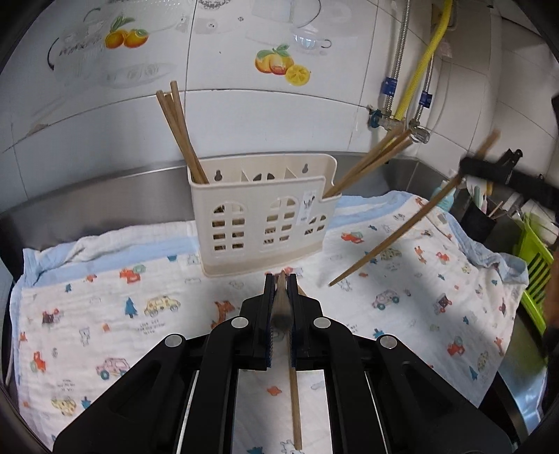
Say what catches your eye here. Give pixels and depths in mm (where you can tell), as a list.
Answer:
- green rack (534, 258)
- printed cloth (104, 314)
- cream holder (262, 217): 241 mm
- yellow hose (415, 80): 329 mm
- wooden chopstick (279, 307)

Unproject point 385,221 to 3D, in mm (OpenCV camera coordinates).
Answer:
(233, -9, 446)

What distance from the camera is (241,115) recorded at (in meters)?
0.299

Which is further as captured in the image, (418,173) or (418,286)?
(418,173)

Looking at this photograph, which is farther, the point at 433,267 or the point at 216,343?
the point at 433,267

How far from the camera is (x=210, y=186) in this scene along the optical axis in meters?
0.193

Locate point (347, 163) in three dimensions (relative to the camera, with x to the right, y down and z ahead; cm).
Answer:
(14.1, -13.4, 43.2)

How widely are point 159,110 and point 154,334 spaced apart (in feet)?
0.960

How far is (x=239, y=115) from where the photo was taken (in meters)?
0.299

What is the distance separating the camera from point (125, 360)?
0.514 ft

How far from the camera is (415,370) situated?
0.154 ft

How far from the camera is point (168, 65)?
0.200 meters

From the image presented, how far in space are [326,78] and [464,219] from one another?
0.521 meters

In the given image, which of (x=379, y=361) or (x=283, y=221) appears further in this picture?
(x=283, y=221)

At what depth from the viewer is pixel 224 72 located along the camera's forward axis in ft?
0.796

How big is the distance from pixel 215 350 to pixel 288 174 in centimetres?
25.9

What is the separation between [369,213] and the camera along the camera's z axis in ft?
1.522

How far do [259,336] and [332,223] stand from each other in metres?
0.359
